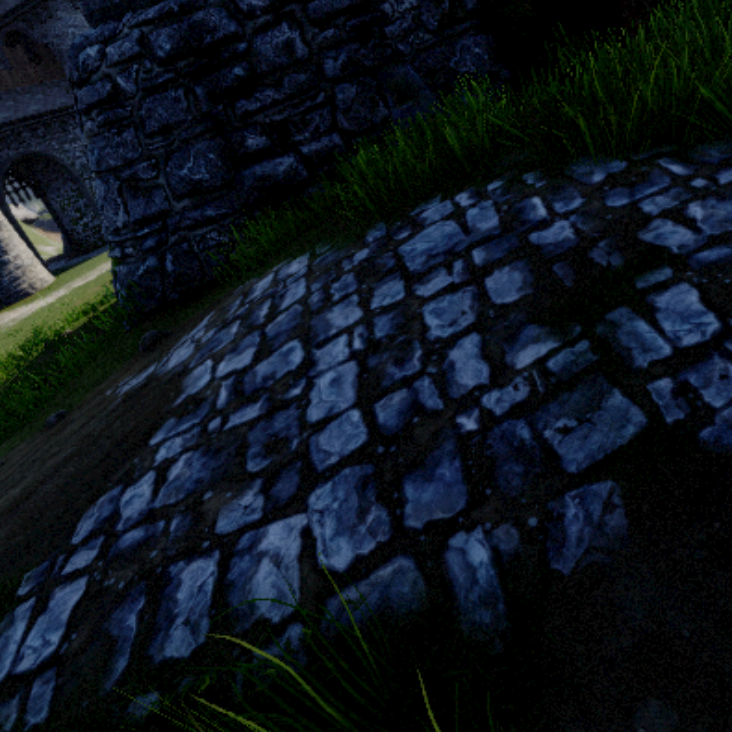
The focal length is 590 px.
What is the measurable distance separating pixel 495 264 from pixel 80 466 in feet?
8.96

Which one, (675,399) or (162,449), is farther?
(162,449)

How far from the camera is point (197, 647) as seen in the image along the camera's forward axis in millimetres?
2258

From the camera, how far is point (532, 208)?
327cm

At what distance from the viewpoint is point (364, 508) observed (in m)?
2.34

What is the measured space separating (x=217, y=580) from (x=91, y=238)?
144 ft

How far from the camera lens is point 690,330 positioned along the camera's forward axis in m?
2.12

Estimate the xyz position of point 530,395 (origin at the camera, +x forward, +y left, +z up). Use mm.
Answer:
(2310, -655, -116)

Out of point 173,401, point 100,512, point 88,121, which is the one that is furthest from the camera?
point 88,121

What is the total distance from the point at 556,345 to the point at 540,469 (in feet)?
1.92

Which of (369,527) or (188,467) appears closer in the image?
(369,527)

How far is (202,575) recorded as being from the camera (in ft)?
8.05

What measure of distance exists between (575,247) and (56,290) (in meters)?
32.0

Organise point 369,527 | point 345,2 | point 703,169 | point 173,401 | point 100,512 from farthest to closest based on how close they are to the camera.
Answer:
point 345,2 > point 173,401 > point 100,512 > point 703,169 > point 369,527

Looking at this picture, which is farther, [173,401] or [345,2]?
[345,2]

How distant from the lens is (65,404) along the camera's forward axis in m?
6.77

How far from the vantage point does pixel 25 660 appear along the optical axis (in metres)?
2.63

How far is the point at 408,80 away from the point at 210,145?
278 cm

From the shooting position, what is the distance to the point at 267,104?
7.92 metres

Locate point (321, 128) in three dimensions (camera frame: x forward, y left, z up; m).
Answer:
(8.02, 0.61, 3.29)

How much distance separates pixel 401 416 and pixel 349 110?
21.4 feet

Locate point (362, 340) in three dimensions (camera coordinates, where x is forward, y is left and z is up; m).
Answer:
(3.13, 0.01, 0.14)

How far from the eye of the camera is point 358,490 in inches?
95.1
